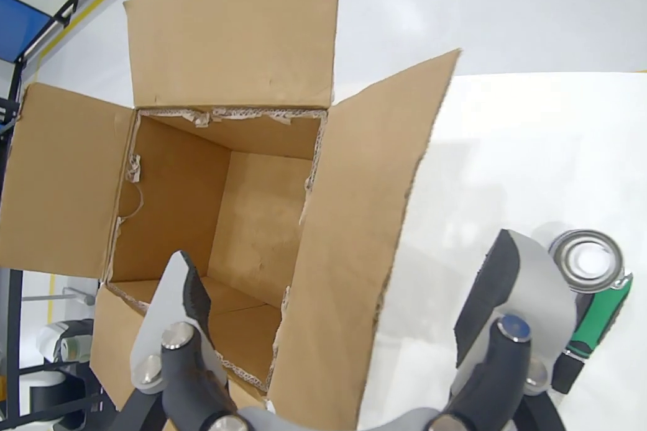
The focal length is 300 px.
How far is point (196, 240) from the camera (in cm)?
47.8
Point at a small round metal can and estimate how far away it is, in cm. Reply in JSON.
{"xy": [589, 261], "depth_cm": 18.3}
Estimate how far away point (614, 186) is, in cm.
25.9
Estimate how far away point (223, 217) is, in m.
0.497
